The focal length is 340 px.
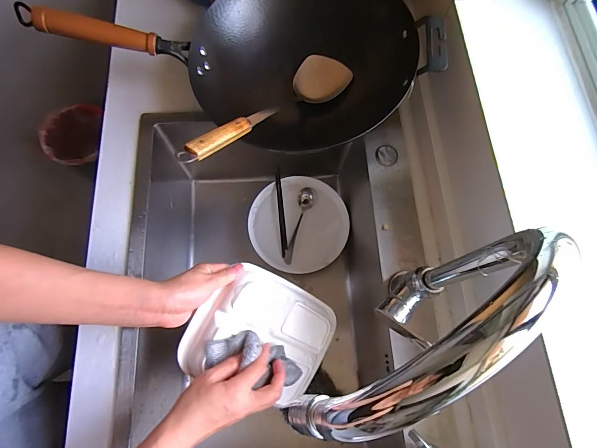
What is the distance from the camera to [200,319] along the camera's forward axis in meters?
0.467

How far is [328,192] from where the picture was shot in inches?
27.73

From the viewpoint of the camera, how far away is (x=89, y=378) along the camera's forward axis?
1.463 ft

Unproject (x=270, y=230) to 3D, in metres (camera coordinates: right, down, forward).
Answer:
(-0.057, 0.013, 0.692)

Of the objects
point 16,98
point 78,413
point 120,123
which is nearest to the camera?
point 78,413

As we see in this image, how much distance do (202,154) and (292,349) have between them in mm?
304

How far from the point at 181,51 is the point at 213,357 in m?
0.444

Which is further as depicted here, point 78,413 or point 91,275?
point 78,413

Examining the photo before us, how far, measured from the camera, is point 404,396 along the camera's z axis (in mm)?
157

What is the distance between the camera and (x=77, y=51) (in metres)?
1.002

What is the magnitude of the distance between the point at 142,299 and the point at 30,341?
24.7 cm

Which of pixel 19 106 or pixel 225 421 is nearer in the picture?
pixel 225 421

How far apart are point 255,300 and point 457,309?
288 millimetres

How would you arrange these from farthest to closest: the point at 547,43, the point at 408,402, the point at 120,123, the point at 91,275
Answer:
the point at 120,123 → the point at 547,43 → the point at 91,275 → the point at 408,402

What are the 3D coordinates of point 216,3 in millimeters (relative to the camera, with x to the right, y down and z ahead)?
(-128, -345, 524)

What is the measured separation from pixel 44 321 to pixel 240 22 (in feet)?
1.674

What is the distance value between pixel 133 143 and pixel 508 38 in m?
0.599

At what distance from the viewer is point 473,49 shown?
0.502 meters

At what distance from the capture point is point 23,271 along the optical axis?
34.4cm

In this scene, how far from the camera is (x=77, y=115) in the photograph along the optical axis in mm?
1243

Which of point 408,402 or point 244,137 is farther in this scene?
point 244,137

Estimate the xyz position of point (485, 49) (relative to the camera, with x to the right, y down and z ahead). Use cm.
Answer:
(28.0, -26.0, 50.0)

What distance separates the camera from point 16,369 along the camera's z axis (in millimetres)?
453
